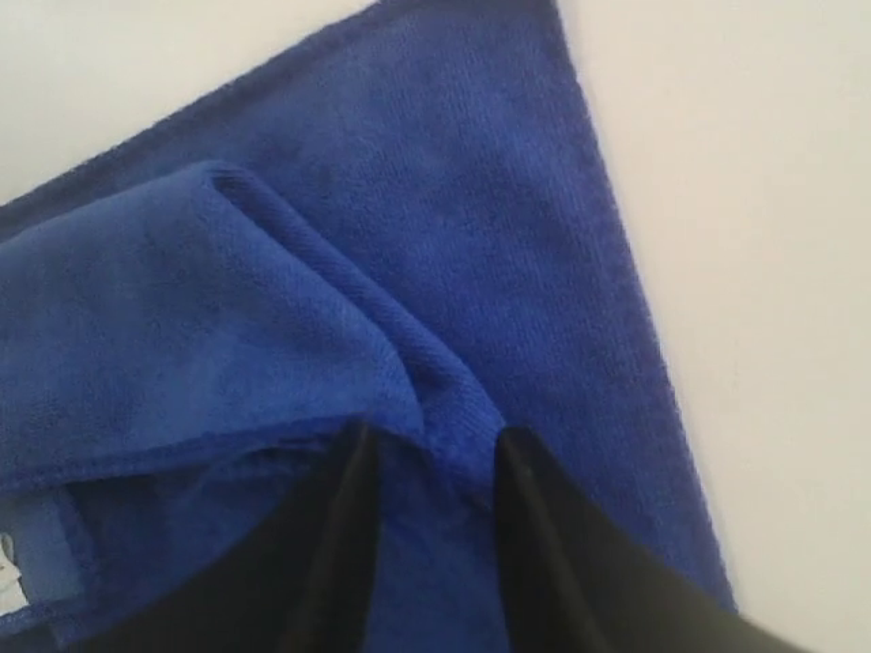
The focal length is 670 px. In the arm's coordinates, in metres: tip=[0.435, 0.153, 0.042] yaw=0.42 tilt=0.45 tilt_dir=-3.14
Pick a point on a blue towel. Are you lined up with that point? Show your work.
Blue towel: at (373, 231)
Going straight down, the gripper lands at: (457, 449)
Error right in the picture ≈ -0.028 m
Error up in the picture ≈ 0.040 m
Picture right, in the arm's axes = (cos(yaw), sin(yaw)) = (cos(0.42), sin(0.42)) = (0.913, 0.408)
Picture up, in the arm's axes = (-sin(yaw), cos(yaw)) = (-0.408, 0.913)
Move = error right × picture right + error up × picture up = -0.028 × (0.913, 0.408) + 0.040 × (-0.408, 0.913) = (-0.042, 0.025) m
Goal = tip + move = (0.435, 0.153) + (-0.042, 0.025) = (0.393, 0.178) m
Distance to move = √((-0.042)² + 0.025²) = 0.049 m
Lined up (within 0.02 m)? 0.049 ≥ 0.02, so no
